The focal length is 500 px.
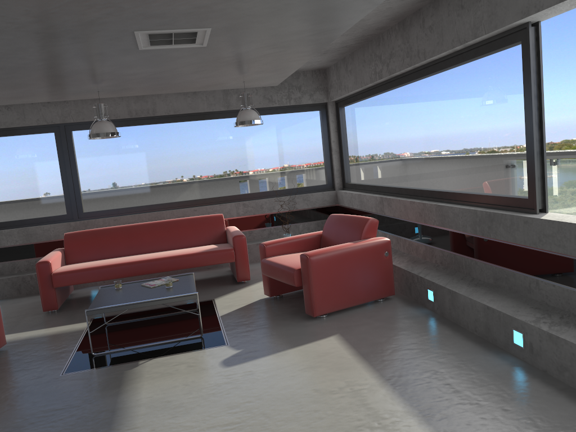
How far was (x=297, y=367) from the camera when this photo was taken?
3.88 meters

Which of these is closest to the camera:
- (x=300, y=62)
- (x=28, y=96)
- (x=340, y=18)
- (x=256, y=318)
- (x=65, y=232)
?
(x=340, y=18)

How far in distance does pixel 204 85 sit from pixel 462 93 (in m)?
3.25

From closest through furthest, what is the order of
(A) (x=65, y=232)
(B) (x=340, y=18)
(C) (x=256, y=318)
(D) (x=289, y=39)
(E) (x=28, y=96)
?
(B) (x=340, y=18) → (D) (x=289, y=39) → (C) (x=256, y=318) → (E) (x=28, y=96) → (A) (x=65, y=232)

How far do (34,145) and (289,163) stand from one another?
3974 mm

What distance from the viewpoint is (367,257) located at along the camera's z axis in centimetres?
513

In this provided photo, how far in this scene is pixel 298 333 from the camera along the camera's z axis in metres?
4.60

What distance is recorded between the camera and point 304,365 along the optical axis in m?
3.89

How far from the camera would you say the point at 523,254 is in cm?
403

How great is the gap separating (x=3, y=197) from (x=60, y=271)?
2.27 meters

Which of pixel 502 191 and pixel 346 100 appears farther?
pixel 346 100

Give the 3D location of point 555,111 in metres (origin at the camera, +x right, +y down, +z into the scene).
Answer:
(9.41, -3.69, 17.55)

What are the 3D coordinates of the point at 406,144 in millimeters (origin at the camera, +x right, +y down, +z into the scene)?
(1473, -892, 6206)

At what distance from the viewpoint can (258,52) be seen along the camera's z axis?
4.80 m

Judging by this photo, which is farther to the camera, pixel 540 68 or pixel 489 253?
pixel 489 253

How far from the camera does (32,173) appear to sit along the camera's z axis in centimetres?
757

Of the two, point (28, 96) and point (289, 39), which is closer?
point (289, 39)

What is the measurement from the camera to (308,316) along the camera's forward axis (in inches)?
199

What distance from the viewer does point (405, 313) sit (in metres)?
4.85

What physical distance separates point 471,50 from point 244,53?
2.11 metres

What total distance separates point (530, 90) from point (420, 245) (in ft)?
7.63

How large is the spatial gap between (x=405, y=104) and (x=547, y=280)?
299 centimetres

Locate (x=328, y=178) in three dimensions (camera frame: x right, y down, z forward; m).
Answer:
(0.69, -0.65, 8.57)
